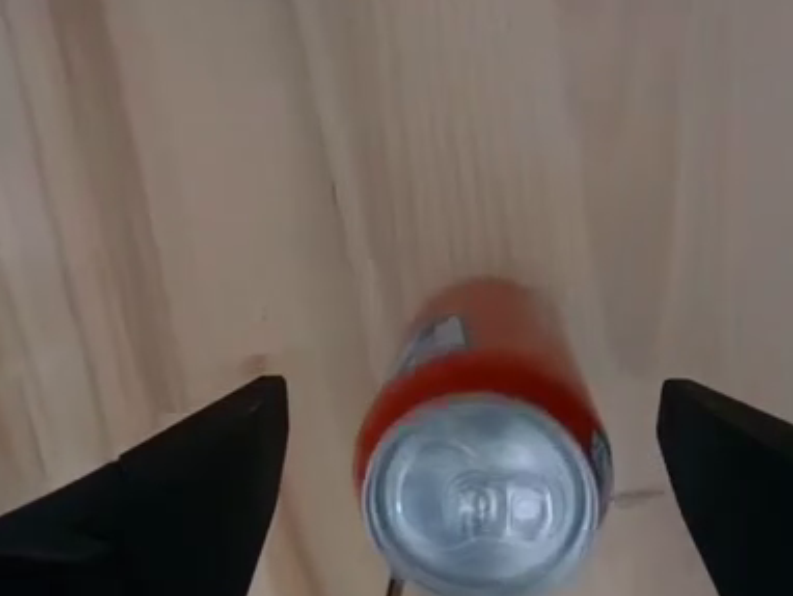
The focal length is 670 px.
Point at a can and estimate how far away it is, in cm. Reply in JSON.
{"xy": [482, 443], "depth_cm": 15.1}
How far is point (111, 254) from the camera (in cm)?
32.7
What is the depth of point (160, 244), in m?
0.32
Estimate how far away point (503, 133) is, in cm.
25.3
